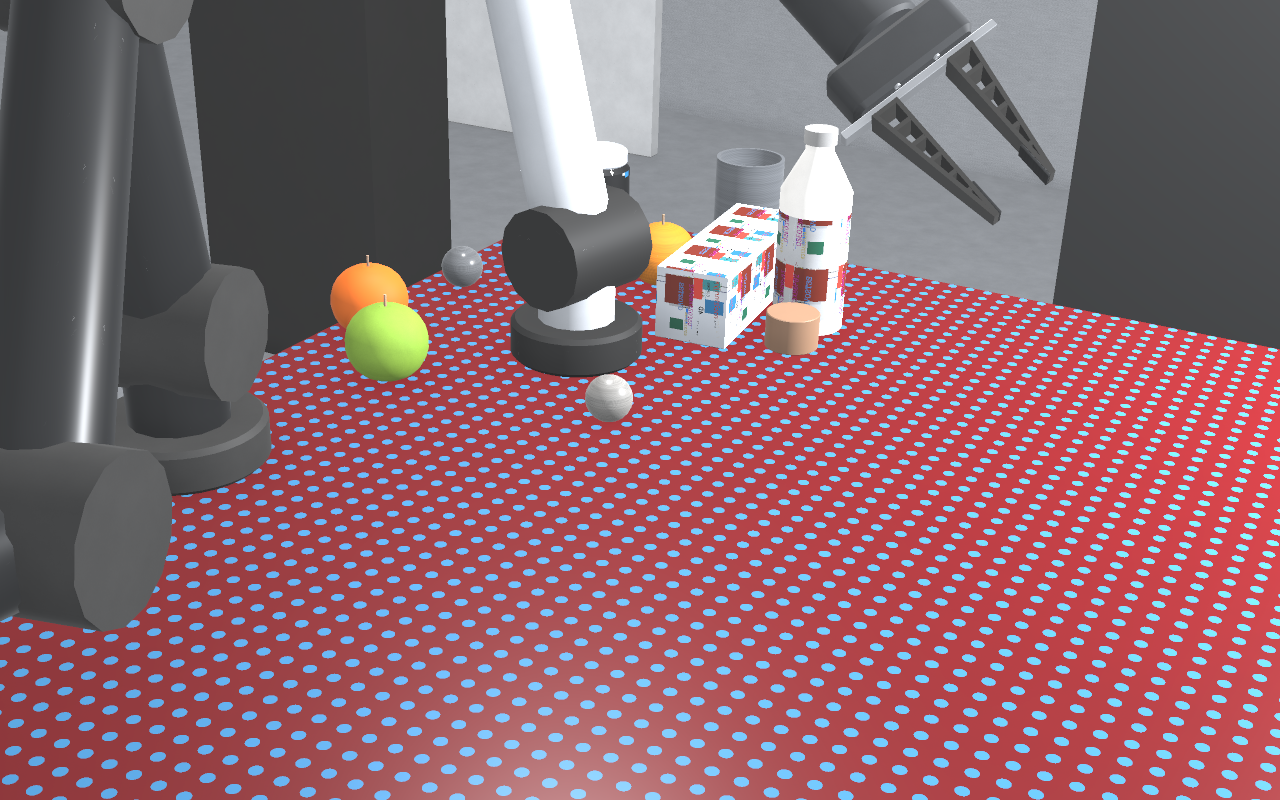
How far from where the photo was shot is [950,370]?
137.1cm

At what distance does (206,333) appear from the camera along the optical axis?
107.9cm

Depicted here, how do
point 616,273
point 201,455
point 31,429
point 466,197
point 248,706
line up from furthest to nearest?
point 466,197
point 616,273
point 201,455
point 248,706
point 31,429

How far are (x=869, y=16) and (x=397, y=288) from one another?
51.5 centimetres

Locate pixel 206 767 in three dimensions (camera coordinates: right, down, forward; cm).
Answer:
(-23.7, 20.1, 85.2)

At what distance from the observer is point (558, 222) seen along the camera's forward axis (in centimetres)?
128.2

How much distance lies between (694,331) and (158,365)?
19.56 inches

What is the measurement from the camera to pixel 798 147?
442.1cm

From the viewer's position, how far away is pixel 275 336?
9.758ft

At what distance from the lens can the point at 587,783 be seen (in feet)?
2.783

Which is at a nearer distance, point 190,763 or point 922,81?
point 190,763

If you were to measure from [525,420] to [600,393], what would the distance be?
0.068 metres

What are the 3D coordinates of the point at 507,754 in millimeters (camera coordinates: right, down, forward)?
(-74, 198, 869)

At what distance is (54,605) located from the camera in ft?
2.639

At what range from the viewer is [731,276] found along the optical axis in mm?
1378

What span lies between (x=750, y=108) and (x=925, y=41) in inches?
140.71

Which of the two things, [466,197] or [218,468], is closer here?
[218,468]
